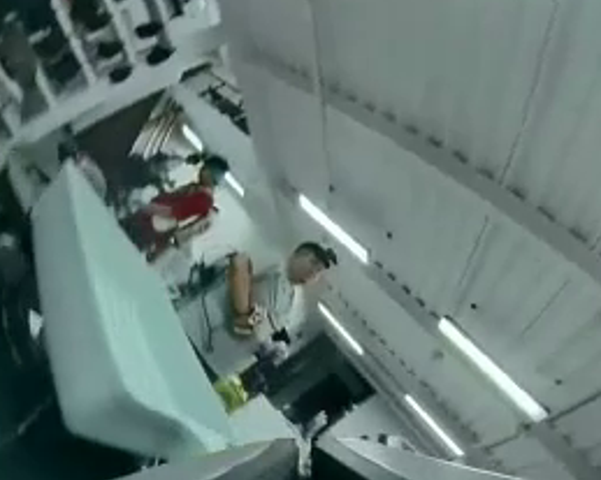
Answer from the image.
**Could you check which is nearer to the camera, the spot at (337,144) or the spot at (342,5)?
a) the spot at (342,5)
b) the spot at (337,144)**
a

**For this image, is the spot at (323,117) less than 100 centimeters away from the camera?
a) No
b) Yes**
a

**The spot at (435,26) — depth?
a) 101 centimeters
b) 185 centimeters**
b

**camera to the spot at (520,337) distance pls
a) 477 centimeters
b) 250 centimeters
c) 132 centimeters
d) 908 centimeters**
b

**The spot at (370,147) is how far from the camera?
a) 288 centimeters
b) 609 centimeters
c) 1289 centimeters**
a

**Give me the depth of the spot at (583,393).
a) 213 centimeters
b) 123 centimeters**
a

